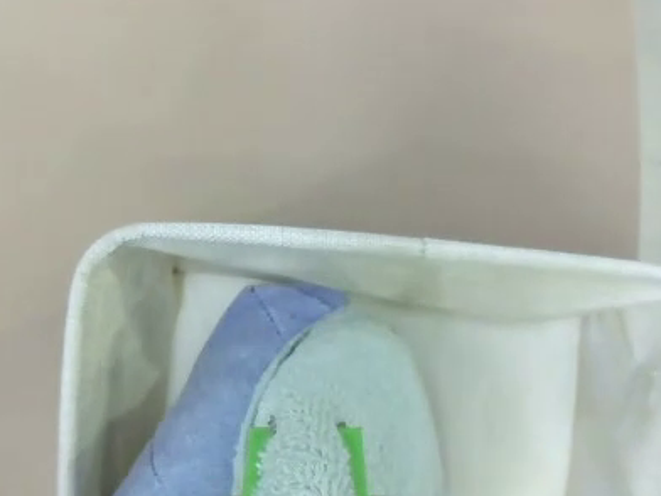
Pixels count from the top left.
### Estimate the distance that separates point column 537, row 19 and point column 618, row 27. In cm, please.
Approximately 6.4 cm.

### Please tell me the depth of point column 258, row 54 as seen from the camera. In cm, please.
Approximately 38.0 cm.

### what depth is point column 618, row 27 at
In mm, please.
Approximately 387 mm.

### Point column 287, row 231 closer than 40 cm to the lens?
Yes.

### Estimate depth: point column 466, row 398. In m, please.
Approximately 0.357 m.

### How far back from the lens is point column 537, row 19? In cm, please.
Approximately 38.6 cm.

